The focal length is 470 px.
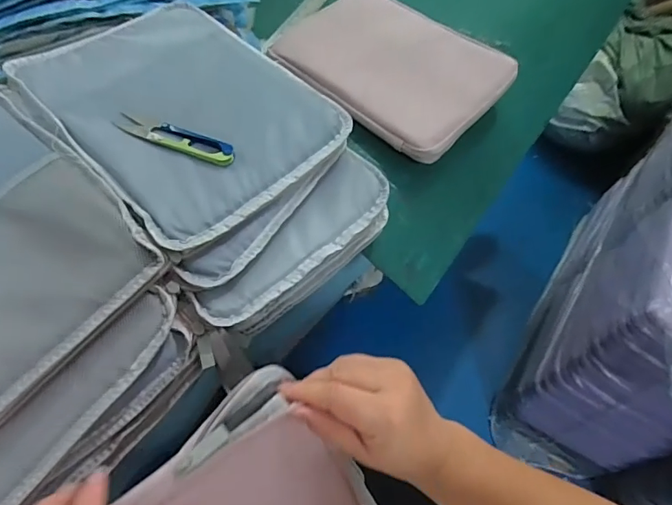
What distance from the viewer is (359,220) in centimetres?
43.7

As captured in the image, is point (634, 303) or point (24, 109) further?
point (634, 303)

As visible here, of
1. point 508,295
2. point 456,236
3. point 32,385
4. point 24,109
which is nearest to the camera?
point 32,385

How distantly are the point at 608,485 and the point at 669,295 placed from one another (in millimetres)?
546

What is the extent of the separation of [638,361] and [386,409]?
67.7 cm

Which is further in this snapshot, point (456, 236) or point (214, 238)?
point (456, 236)

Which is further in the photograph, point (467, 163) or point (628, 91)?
point (628, 91)

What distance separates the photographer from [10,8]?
49.9cm

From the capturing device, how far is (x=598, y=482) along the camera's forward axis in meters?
1.078

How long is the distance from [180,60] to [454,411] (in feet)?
3.679

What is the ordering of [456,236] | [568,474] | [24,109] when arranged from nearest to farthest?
1. [24,109]
2. [456,236]
3. [568,474]

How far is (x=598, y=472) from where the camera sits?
3.436ft

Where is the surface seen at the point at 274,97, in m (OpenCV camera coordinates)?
(-0.063, -0.158, 0.481)

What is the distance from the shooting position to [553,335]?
1053 millimetres

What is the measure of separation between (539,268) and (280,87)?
4.613ft

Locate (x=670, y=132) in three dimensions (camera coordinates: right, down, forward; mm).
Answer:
(831, -298, 1167)

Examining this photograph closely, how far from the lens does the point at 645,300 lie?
0.773m

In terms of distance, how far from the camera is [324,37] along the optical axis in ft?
2.130

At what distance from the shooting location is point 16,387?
321mm

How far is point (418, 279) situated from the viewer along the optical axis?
21.33 inches

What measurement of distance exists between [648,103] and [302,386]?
1454mm

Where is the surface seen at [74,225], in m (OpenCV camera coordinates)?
(-0.208, -0.021, 0.373)

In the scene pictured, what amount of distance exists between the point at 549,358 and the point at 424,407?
0.781 m
